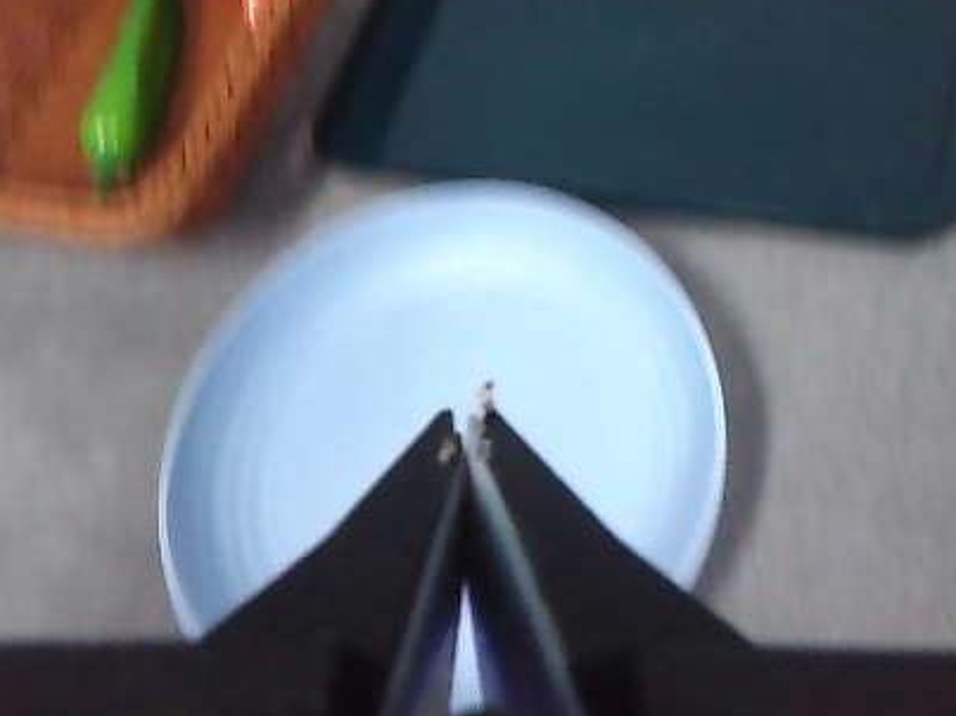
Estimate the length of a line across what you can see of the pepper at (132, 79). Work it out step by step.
Physical span ≈ 3.1 cm
Opposite edges: (101, 69), (169, 91)
Span in the image = sqrt((169 - 101)^2 + (91 - 69)^2) = 71 px
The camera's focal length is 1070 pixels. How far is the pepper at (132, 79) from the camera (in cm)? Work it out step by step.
Distance from the camera = focal length * physical span / span in the image = 1070 * 3.1 / 71 = 46.7 cm
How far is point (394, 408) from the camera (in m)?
0.40
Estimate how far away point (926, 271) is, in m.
0.36
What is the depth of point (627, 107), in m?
0.43
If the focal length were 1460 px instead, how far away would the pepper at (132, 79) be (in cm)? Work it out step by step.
Distance from the camera = focal length * physical span / span in the image = 1460 * 3.1 / 71 = 63.7 cm
